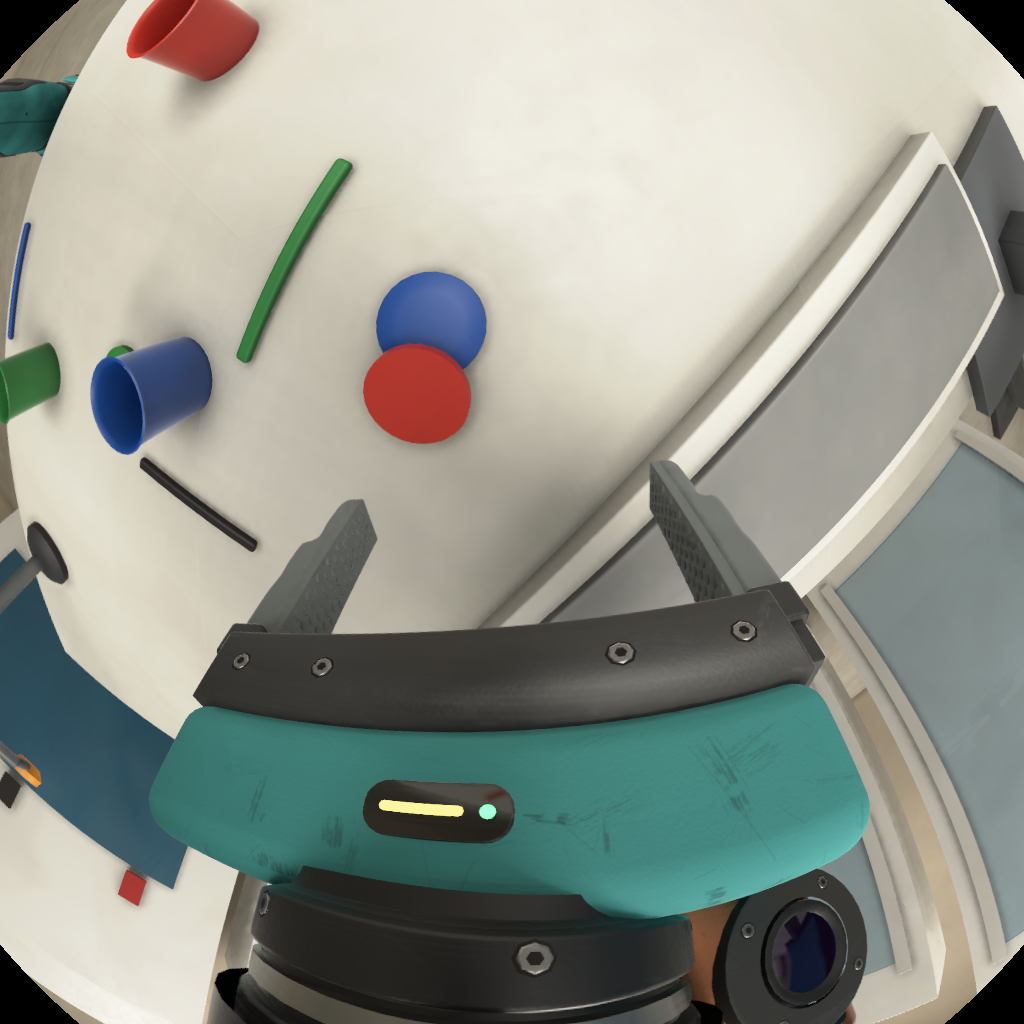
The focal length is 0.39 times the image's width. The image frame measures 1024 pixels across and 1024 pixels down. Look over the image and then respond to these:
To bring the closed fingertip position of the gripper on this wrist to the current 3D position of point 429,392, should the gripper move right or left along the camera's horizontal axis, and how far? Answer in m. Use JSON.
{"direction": "left", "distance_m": 0.042}

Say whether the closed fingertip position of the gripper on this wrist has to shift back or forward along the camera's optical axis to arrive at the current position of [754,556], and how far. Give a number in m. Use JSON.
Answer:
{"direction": "back", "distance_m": 0.065}

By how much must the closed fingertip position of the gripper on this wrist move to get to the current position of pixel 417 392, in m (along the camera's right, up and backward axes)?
(-0.049, 0.062, -0.058)

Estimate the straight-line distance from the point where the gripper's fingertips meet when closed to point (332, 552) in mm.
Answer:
66

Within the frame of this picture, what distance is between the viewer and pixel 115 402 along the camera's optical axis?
0.561 ft

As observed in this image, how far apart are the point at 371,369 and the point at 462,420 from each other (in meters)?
0.06

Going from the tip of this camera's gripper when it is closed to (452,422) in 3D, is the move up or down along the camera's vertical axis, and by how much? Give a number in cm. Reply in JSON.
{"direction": "up", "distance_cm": 4.7}

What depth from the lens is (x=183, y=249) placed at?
0.17 metres

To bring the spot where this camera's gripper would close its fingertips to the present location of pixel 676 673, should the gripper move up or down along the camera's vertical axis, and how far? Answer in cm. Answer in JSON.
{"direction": "down", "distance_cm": 2.7}

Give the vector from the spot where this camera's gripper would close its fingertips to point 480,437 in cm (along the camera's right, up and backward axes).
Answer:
(-1.6, 4.1, -8.7)

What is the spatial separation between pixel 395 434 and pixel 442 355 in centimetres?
6.0

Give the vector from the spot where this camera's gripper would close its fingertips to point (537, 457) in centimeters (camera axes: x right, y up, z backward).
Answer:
(1.8, 3.0, -9.3)

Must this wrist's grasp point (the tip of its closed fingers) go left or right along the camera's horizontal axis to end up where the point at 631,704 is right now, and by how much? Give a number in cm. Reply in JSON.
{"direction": "right", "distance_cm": 1.9}

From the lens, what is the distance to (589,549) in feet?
0.82

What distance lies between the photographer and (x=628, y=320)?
20.1 cm

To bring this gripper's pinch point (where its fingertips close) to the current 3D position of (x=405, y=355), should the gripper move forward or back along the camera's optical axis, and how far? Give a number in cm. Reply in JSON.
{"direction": "forward", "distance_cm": 4.2}

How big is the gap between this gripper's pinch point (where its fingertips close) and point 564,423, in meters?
0.10

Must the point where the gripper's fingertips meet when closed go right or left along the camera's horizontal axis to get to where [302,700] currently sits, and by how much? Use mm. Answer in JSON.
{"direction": "left", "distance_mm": 32}

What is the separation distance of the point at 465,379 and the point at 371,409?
5.9 cm

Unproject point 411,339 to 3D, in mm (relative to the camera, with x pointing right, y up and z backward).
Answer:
(-54, 93, -201)
